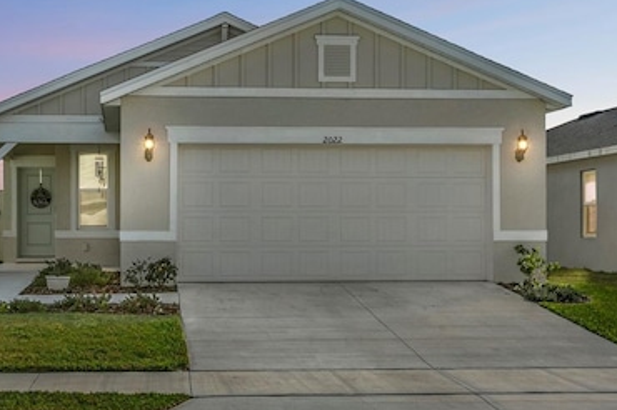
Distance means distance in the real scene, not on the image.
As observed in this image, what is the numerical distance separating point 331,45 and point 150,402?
27.5 ft

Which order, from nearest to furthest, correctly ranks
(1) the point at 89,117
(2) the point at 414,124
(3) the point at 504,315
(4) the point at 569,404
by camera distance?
(4) the point at 569,404 < (3) the point at 504,315 < (2) the point at 414,124 < (1) the point at 89,117

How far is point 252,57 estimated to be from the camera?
14542 mm

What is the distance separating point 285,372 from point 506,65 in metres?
7.69

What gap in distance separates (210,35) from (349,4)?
5807 mm

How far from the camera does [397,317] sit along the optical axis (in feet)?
40.3

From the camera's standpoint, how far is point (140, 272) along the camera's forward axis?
14094 mm

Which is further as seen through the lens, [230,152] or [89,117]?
[89,117]

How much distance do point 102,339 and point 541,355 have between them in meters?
5.04

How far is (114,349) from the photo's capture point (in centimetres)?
978

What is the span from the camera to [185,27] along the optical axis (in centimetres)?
1895

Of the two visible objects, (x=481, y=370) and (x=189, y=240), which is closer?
(x=481, y=370)

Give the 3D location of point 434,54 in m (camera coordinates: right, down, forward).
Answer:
(2.07, -2.49, 14.88)

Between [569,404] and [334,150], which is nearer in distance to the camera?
[569,404]

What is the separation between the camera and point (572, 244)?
22.4 m

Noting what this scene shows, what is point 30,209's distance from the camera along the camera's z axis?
2049 centimetres

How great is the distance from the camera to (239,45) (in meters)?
14.4

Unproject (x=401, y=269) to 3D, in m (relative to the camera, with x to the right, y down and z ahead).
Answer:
(1.51, 1.05, 14.94)

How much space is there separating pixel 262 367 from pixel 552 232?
15.6 m

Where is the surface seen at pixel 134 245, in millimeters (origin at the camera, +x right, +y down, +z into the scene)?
(-2826, 665, 14315)

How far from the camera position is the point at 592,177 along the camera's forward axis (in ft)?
71.5

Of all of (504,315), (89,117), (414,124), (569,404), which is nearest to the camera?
(569,404)

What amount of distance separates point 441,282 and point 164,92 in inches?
216
